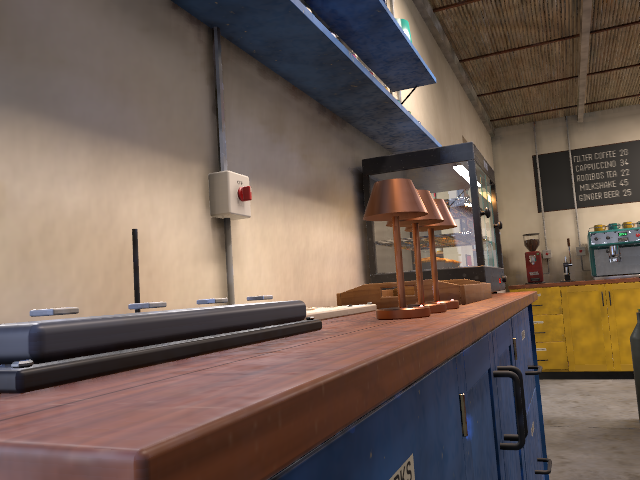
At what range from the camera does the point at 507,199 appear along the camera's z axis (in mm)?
6181

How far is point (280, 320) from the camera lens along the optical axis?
65.0cm

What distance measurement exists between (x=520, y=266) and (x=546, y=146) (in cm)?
129.8

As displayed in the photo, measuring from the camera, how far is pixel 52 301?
0.79 m

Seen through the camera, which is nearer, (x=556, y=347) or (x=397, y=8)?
(x=397, y=8)

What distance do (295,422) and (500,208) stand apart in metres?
6.26

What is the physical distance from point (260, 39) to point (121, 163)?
1.717 feet

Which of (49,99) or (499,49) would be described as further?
(499,49)

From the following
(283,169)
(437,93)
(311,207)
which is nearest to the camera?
(283,169)

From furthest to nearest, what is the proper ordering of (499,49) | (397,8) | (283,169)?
(499,49)
(397,8)
(283,169)

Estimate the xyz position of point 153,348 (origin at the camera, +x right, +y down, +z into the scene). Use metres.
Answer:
(-0.127, 0.083, 0.438)

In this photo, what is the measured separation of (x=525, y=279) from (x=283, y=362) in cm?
607.9

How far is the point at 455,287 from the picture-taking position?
1288 mm

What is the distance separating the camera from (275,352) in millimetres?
478

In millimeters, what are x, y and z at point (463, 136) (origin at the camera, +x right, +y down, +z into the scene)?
(1112, -802, 4435)

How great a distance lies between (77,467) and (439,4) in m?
3.67

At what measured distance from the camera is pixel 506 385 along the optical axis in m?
1.17

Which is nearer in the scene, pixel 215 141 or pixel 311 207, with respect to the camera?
pixel 215 141

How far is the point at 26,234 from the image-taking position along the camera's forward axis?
76.0cm

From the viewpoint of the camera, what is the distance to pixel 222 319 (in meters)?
0.54

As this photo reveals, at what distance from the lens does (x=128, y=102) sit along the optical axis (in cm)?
96.9

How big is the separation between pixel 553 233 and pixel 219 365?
240.45 inches

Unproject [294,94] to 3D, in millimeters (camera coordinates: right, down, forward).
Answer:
(-71, -406, 1597)
